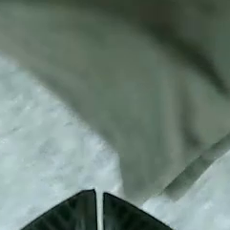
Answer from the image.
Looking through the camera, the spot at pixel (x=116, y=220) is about 12.1 centimetres away.
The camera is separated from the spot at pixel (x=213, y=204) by 22.6 centimetres.
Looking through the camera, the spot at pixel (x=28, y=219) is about 24.4 centimetres away.
